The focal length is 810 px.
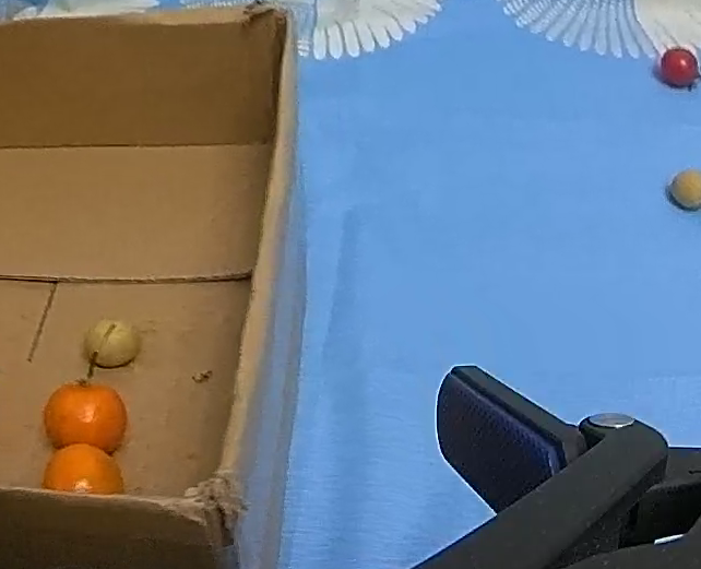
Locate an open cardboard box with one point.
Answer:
(270,209)

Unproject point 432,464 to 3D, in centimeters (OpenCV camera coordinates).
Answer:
(4.3, 9.0, 40.3)

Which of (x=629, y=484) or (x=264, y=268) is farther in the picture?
(x=264, y=268)

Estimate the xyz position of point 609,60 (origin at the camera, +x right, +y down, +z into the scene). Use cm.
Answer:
(22.3, -17.8, 64.5)

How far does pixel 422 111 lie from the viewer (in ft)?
2.008

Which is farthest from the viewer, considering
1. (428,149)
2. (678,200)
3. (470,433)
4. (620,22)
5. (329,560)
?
(620,22)

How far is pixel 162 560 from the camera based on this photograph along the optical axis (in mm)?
270

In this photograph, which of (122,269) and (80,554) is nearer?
(80,554)

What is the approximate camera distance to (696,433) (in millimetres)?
402

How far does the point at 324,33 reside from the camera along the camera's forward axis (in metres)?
0.697

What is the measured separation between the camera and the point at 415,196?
54.7 centimetres

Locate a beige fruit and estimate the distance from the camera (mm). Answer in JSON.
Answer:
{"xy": [689, 189], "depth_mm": 519}

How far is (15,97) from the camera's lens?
521mm

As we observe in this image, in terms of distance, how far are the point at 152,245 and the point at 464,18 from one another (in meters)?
0.377

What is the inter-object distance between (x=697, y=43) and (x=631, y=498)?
675 mm

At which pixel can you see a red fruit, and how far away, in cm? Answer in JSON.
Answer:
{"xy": [677, 66], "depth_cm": 60.5}

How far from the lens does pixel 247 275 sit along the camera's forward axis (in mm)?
458

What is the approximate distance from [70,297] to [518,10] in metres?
0.476

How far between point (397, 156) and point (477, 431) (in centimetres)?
46.3

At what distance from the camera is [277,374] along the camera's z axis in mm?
341

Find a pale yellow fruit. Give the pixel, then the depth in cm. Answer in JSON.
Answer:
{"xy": [111, 341], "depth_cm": 40.6}
